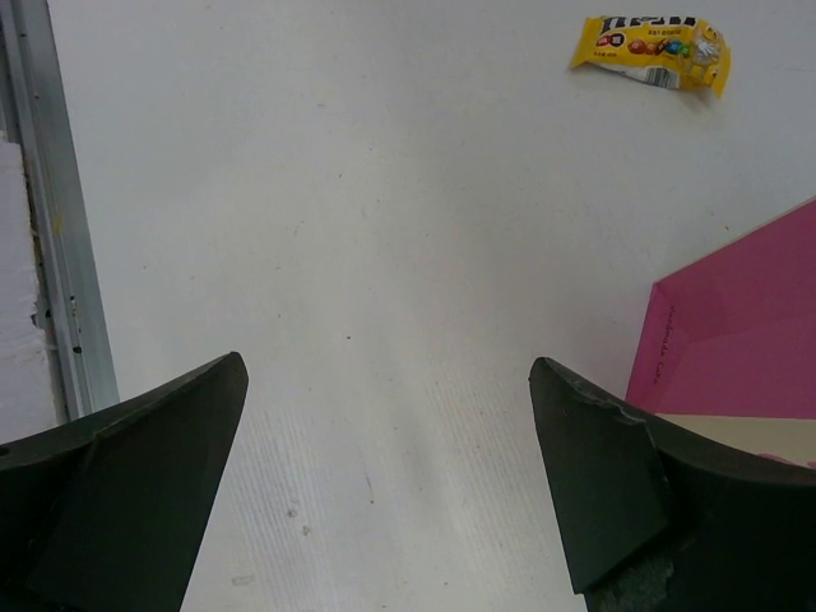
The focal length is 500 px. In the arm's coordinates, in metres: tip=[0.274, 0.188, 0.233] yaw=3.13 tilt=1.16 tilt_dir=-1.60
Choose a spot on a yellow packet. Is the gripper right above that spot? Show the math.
Yellow packet: pixel (652, 51)
Spot straight below the gripper: (387, 416)
Offset right in the image ≈ 0.209 m
Offset up in the image ≈ 0.289 m
Image right, in the arm's axes = (cos(yaw), sin(yaw)) = (cos(3.13), sin(3.13)) = (-1.000, 0.012)
Image up, in the arm's axes = (-sin(yaw), cos(yaw)) = (-0.012, -1.000)
Move = offset right * image right + offset up * image up = 0.209 * (-1.000, 0.012) + 0.289 * (-0.012, -1.000) = (-0.212, -0.286) m
Target = tip + move = (0.274, 0.188) + (-0.212, -0.286) = (0.062, -0.098) m
Distance to move = sqrt((-0.212)^2 + (-0.286)^2) = 0.356 m
Lined up (within 0.02 m)? 0.356 >= 0.02, so no
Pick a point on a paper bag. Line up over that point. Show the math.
Paper bag: pixel (741, 319)
Spot straight below the gripper: (387, 416)
Offset right in the image ≈ 0.188 m
Offset up in the image ≈ 0.045 m
Image right, in the arm's axes = (cos(yaw), sin(yaw)) = (cos(3.13), sin(3.13)) = (-1.000, 0.012)
Image up, in the arm's axes = (-sin(yaw), cos(yaw)) = (-0.012, -1.000)
Move = offset right * image right + offset up * image up = 0.188 * (-1.000, 0.012) + 0.045 * (-0.012, -1.000) = (-0.189, -0.043) m
Target = tip + move = (0.274, 0.188) + (-0.189, -0.043) = (0.085, 0.145) m
Distance to move = sqrt((-0.189)^2 + (-0.043)^2) = 0.194 m
Lined up to begin with (within 0.02 m)? 0.194 >= 0.02, so no
